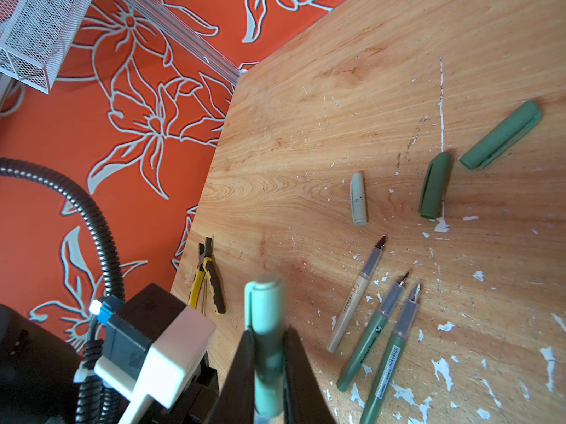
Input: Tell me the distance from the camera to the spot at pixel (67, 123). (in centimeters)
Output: ~48.7 cm
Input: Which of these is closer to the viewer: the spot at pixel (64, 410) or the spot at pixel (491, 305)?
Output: the spot at pixel (64, 410)
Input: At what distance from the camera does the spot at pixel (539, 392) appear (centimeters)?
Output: ~15.7 cm
